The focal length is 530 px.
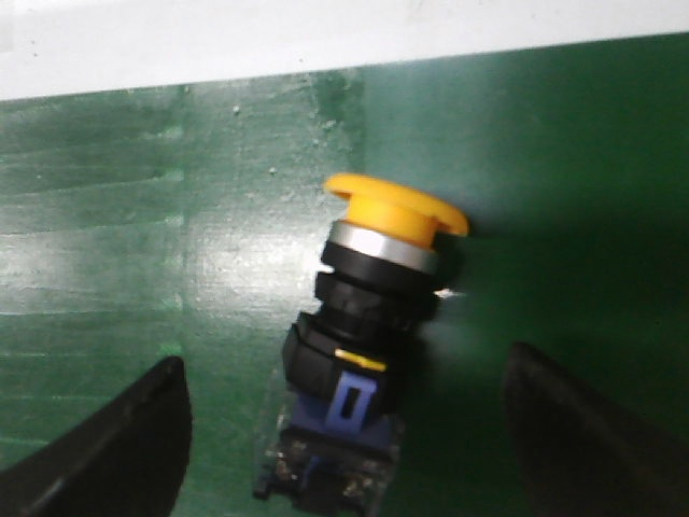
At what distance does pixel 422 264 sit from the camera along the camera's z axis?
11.8 centimetres

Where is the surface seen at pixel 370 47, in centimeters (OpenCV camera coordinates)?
(0.6, -5.5, 14.7)

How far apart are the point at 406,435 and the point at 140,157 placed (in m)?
0.11

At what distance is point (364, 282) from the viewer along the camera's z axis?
0.388 ft

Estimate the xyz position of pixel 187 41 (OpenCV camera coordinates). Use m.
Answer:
(-0.049, -0.063, 0.163)

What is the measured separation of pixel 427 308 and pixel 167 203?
83 mm

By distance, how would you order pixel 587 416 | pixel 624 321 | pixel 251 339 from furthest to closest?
pixel 251 339, pixel 624 321, pixel 587 416

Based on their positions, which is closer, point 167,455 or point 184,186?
point 167,455

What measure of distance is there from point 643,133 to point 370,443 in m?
0.10

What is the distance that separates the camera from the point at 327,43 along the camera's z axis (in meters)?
0.15

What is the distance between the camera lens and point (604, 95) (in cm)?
13.1

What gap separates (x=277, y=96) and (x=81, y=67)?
0.231 feet

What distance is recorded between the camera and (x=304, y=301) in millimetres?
148

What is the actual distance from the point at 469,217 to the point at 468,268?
1.3 cm

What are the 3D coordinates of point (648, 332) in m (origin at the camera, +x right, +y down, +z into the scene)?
(0.072, 0.020, 0.127)

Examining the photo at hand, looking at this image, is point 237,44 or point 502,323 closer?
point 502,323

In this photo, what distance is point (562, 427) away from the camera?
9.0 cm

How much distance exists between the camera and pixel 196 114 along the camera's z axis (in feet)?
0.52

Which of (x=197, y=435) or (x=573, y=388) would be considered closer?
(x=573, y=388)

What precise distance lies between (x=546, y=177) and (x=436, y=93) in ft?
0.12

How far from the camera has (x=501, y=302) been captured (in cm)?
13.5

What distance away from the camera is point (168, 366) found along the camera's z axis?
10.7 centimetres

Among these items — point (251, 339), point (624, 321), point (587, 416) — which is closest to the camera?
point (587, 416)
